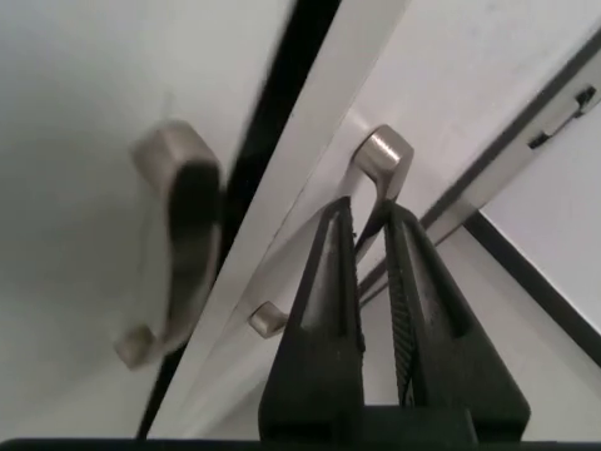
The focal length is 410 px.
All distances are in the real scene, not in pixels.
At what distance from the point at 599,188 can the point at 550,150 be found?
120mm

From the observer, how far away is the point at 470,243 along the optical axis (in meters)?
0.965

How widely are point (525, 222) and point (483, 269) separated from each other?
0.144m

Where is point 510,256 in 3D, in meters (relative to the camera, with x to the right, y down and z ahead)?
(0.501, 0.073, 0.936)

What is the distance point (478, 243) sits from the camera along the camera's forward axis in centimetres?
97.4

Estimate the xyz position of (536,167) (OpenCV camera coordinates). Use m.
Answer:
(0.496, -0.123, 0.819)

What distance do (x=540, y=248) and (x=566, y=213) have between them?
4.06 inches

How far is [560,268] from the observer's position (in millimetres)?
873

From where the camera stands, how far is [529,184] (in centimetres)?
85.1

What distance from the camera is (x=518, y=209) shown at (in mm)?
886

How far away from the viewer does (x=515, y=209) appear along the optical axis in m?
0.893

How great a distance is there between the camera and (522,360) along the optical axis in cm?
84.1

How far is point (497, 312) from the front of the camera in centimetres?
88.6

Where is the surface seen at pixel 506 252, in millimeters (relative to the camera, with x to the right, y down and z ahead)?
(492, 64, 936)

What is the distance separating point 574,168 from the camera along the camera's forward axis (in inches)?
30.74

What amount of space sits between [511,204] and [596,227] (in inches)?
6.87

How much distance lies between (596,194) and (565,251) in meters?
0.144

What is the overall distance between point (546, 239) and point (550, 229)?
0.087ft
